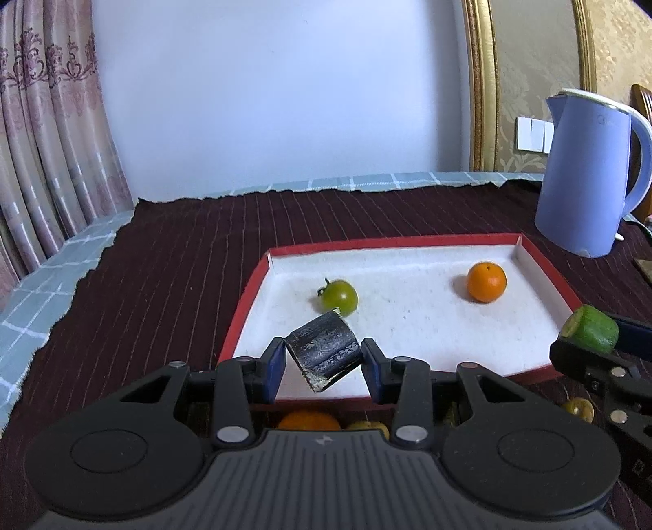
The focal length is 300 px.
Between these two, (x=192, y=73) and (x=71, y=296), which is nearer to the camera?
(x=71, y=296)

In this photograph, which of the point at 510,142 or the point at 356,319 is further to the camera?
the point at 510,142

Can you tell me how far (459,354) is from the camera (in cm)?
23.5

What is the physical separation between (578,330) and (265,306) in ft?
0.91

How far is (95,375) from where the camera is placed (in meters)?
0.24

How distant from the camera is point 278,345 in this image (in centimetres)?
13.6

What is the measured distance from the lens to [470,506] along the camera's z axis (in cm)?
3.5

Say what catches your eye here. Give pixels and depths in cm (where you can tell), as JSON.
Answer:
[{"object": "orange", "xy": [486, 282], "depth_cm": 26.4}, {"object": "green tomato", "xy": [338, 295], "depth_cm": 27.7}, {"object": "small yellowish fruit", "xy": [578, 409]}, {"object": "red tray", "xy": [407, 241], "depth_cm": 33.1}]

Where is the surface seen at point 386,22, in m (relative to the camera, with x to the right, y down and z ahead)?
(0.168, -0.667, 0.603)

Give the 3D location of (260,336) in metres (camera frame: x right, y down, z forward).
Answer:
(-0.059, 0.062, 0.278)

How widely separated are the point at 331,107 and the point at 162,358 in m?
0.77

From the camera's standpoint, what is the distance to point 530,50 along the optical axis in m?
0.48

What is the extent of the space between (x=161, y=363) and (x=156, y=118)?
36.97 inches

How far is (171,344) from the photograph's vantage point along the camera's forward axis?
0.921 ft

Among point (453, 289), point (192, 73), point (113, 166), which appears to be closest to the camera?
point (453, 289)

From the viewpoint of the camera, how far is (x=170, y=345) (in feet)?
0.92

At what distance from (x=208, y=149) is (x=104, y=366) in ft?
2.69

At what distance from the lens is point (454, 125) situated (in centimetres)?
74.4
